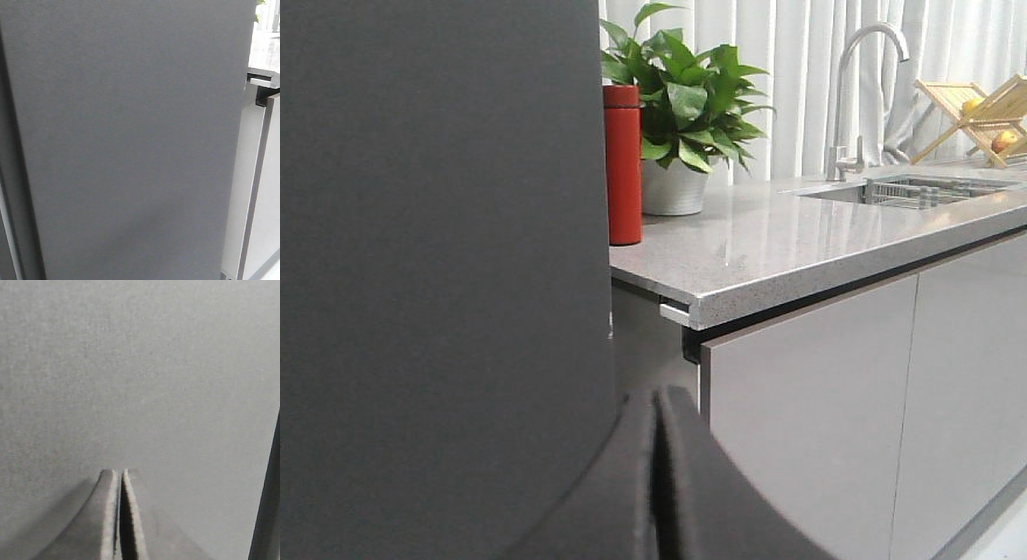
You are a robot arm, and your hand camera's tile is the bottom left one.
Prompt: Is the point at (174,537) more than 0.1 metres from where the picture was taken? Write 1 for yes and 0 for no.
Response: 0

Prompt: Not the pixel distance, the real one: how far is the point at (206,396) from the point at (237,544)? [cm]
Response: 15.2

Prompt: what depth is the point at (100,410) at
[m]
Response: 0.114

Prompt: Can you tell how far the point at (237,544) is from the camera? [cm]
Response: 25.8

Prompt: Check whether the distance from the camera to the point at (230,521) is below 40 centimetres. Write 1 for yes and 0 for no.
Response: 1

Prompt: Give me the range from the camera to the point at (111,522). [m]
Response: 0.081

